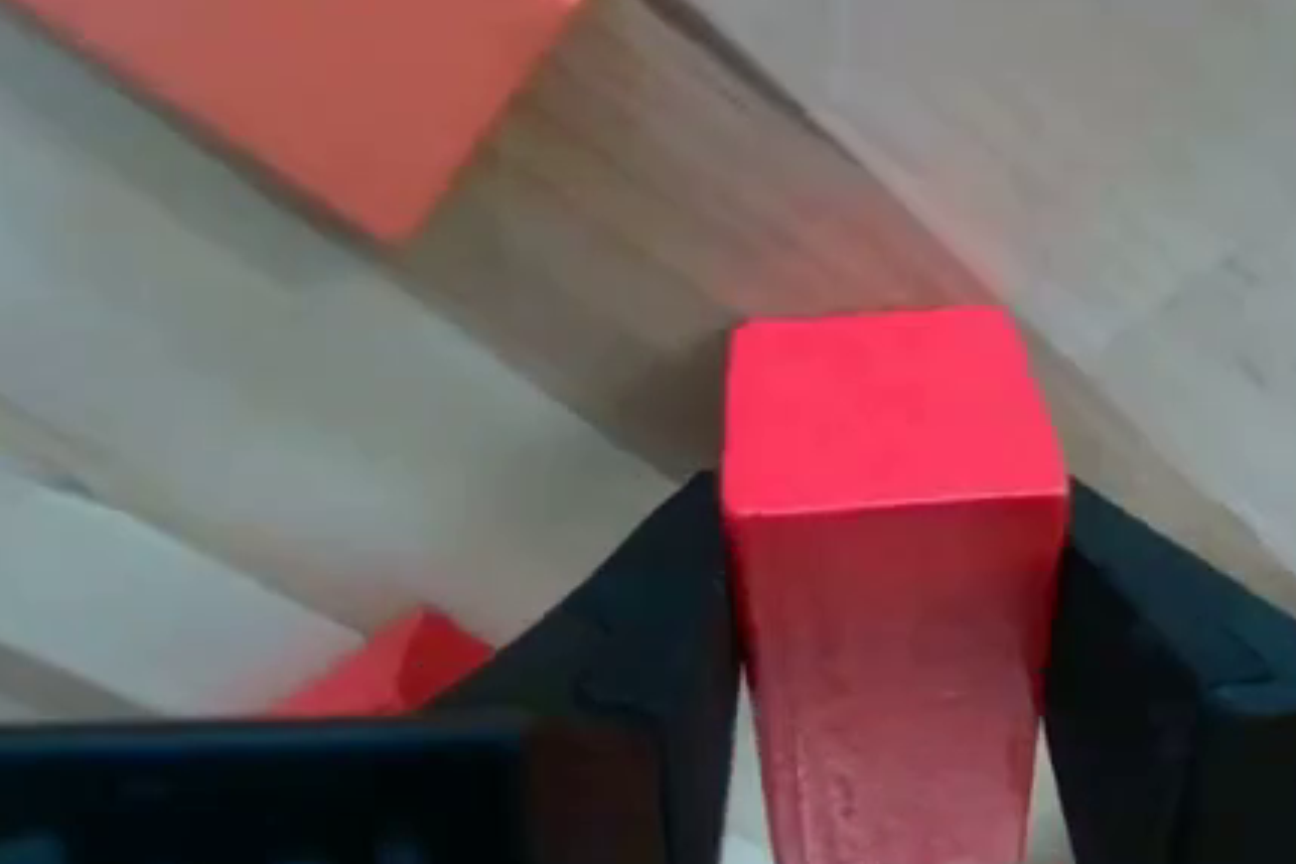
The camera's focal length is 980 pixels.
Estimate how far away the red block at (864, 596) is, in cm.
8.8
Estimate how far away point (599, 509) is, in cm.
12.6
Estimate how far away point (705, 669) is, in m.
0.079
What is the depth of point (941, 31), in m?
0.092
